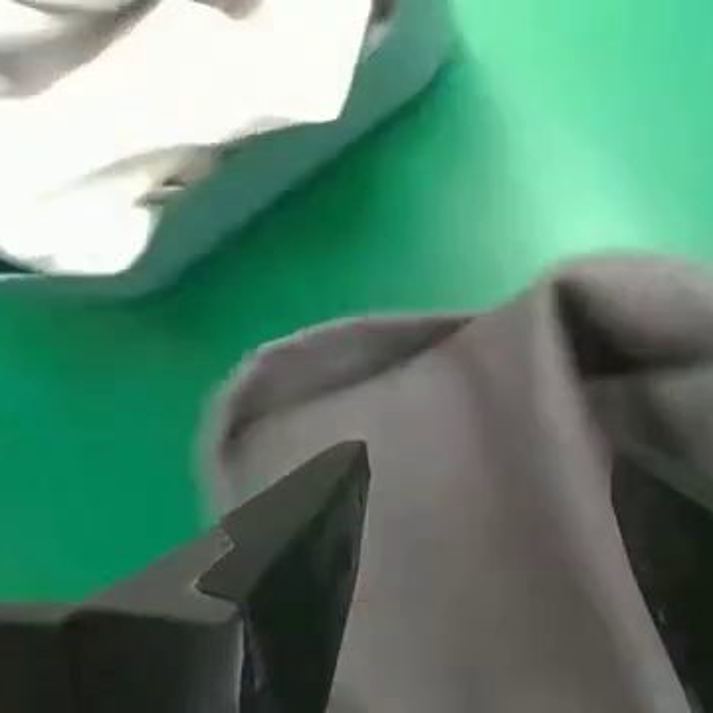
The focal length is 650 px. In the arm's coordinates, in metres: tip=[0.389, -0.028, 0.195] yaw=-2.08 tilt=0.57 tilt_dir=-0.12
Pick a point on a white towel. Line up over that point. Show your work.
White towel: pixel (24, 171)
Going straight down, the gripper lands at: (567, 468)
Gap right in the image ≈ -0.196 m
Gap up in the image ≈ 0.114 m
Image right, in the arm's axes = (cos(yaw), sin(yaw)) = (cos(-2.08), sin(-2.08)) = (-0.487, -0.873)
Image up, in the arm's axes = (-sin(yaw), cos(yaw)) = (0.873, -0.487)
Move = gap right × image right + gap up × image up = -0.196 × (-0.487, -0.873) + 0.114 × (0.873, -0.487) = (0.195, 0.116) m
Target = tip + move = (0.389, -0.028) + (0.195, 0.116) = (0.584, 0.088) m
Distance to move = √(0.195² + 0.116²) = 0.227 m
Lined up already (within 0.02 m)? 0.227 ≥ 0.02, so no
